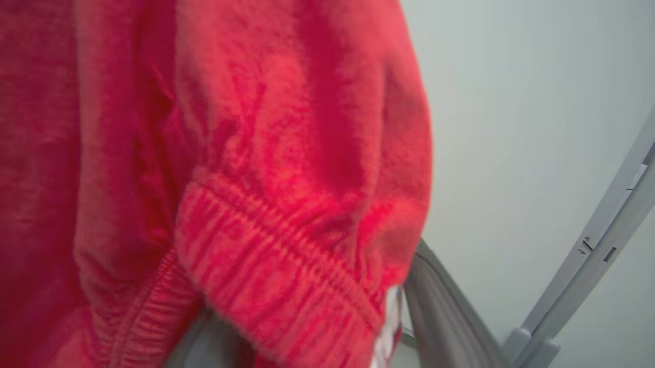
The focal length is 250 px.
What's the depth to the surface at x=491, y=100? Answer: 51.4 centimetres
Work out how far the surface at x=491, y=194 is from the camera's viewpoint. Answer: 57.8 centimetres
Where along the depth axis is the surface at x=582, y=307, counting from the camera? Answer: 55.3 centimetres
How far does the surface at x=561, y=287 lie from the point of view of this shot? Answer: 56.4 centimetres
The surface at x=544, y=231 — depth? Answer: 55.2 centimetres
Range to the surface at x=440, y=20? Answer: 49.8 centimetres
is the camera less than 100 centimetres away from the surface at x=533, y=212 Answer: yes
